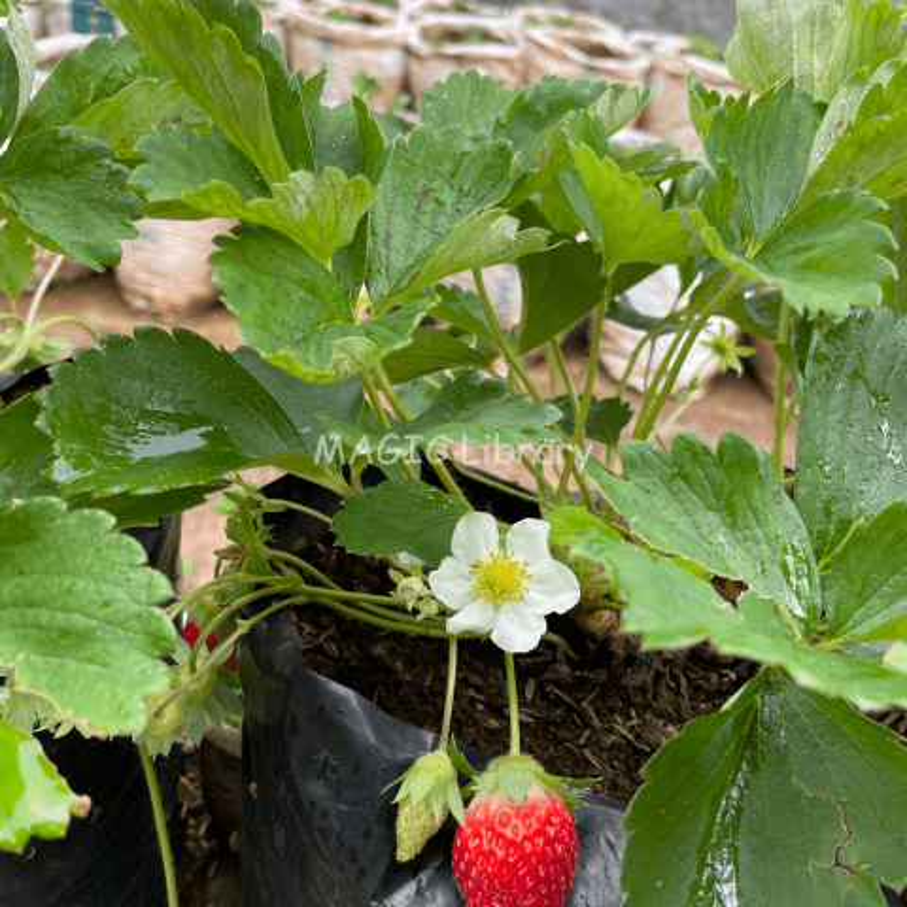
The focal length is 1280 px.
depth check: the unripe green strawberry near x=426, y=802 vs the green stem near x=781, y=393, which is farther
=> The green stem.
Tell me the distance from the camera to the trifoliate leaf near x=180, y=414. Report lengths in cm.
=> 25.3 cm.
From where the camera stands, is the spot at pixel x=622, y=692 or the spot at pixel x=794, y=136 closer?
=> The spot at pixel x=794, y=136.
